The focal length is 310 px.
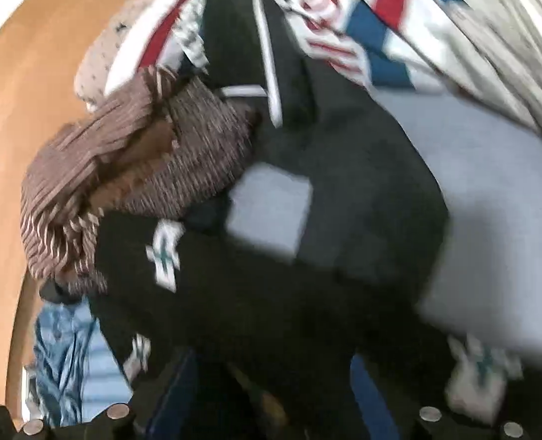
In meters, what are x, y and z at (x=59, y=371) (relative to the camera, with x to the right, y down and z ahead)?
(-0.403, 0.269, 0.424)

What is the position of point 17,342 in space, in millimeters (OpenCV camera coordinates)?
(-599, 258, 493)

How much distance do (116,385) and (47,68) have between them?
2.076 feet

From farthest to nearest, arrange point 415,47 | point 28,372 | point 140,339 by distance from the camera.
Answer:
point 28,372 > point 140,339 > point 415,47

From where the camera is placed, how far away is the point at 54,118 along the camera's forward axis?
510 millimetres

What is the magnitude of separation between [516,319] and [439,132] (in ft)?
0.533

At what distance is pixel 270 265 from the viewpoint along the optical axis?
252mm

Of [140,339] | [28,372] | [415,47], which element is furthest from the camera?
[28,372]

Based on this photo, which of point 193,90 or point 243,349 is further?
point 193,90

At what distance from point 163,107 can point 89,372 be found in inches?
16.52

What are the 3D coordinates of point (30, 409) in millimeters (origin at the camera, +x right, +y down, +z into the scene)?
(-550, 399, 428)

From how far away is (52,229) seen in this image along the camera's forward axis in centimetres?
33.7

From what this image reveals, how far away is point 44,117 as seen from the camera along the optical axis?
49.3 centimetres

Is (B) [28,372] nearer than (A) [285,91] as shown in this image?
No

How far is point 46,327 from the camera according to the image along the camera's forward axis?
1.604ft

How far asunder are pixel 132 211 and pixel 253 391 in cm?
23.7

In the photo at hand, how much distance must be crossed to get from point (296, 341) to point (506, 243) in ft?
0.573

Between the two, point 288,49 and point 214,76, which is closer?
point 288,49

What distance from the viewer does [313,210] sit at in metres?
0.266

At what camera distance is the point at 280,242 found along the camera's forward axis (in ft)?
0.927

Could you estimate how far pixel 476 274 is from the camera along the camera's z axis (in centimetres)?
17.8

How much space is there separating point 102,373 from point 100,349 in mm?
38

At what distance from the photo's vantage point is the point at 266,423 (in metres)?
0.200
